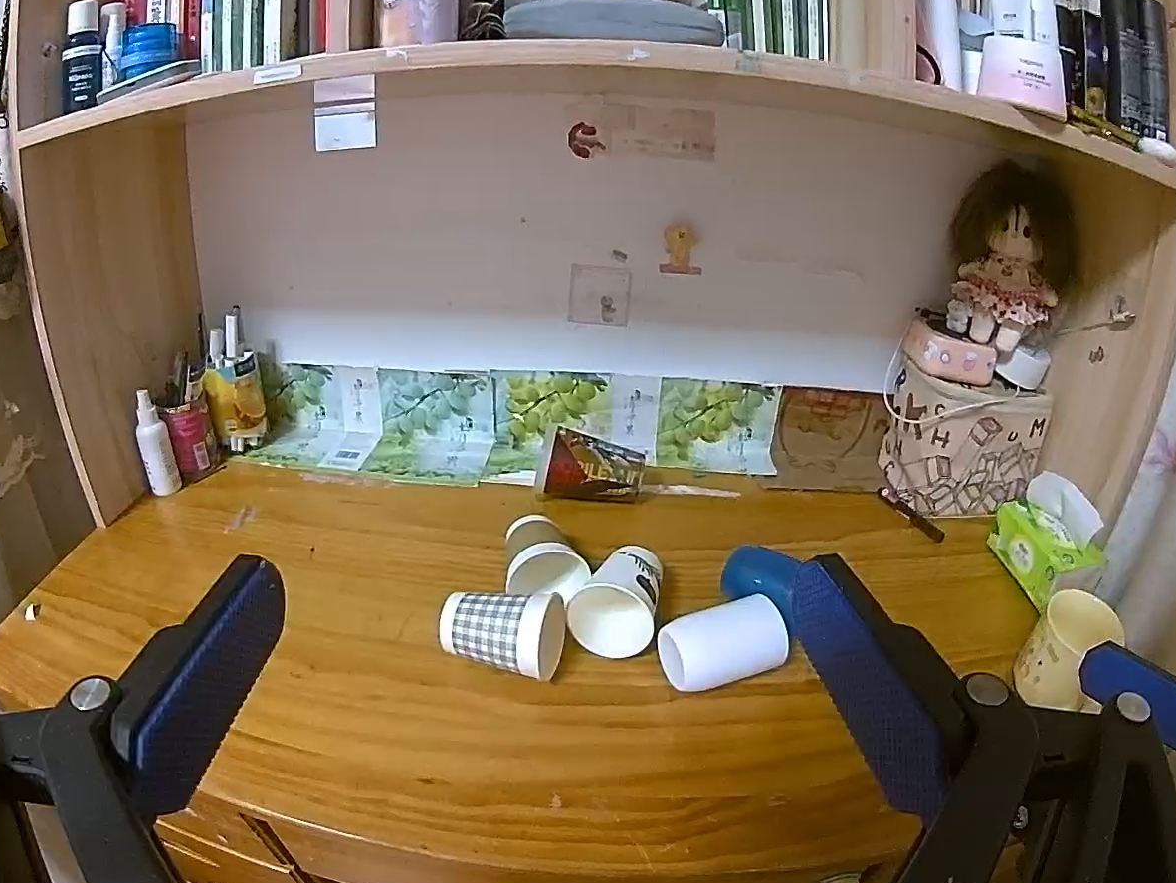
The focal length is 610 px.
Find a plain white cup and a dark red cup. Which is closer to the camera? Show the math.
Plain white cup: at (722, 648), depth ≈ 40.6 cm
Dark red cup: at (591, 467), depth ≈ 63.7 cm
Compare the depths: 40.6 < 63.7
Answer: plain white cup
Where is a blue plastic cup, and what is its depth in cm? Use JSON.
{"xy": [752, 573], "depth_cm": 47.2}
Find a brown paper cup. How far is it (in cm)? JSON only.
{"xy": [543, 553], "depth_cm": 48.7}
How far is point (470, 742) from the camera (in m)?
0.38
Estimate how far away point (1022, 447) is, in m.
0.55
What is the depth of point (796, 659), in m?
0.44
